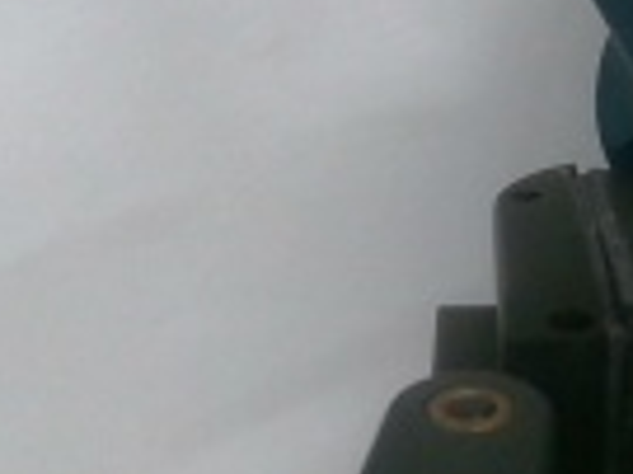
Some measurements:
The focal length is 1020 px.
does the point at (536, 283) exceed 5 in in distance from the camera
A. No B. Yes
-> A
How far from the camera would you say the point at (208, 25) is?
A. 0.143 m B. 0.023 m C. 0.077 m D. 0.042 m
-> A
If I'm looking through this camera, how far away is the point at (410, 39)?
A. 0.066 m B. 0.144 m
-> B
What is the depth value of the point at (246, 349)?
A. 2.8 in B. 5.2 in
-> B
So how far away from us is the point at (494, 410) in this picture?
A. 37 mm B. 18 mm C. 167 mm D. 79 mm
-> D
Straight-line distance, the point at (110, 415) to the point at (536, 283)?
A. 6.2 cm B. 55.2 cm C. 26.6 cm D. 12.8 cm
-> A
